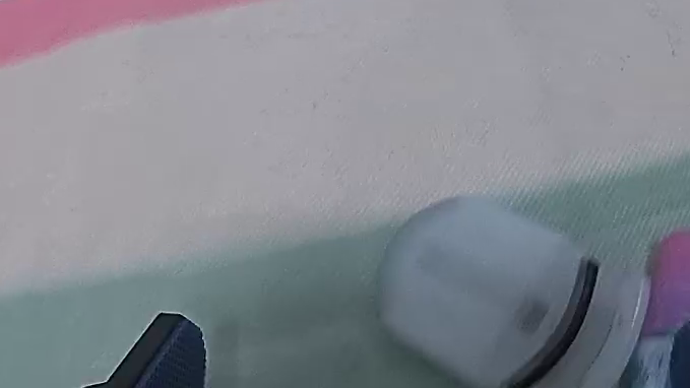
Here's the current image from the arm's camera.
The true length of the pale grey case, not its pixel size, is 58 mm.
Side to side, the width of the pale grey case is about 39 mm.
